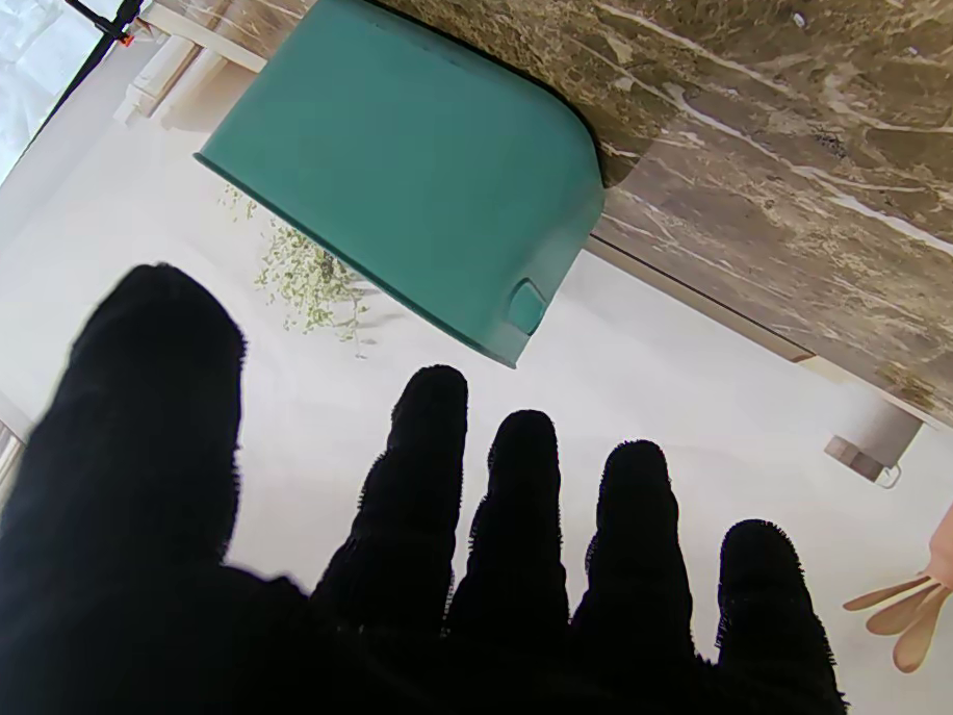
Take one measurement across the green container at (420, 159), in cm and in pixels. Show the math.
True size ≈ 14.5 cm
Opposite edges: (351, 267), (491, 61)
Size in pixels = √((491 − 351)² + (267 − 61)²) = 249 px
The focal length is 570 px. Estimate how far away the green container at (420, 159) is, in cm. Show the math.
Distance = focal length × true size / size in pixels = 570 × 14.5 / 249 = 33.2 cm
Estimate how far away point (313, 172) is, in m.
0.341
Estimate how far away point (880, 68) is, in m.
0.178
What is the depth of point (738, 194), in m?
0.307
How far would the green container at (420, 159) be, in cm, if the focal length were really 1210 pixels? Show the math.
Distance = focal length × true size / size in pixels = 1210 × 14.5 / 249 = 70.5 cm
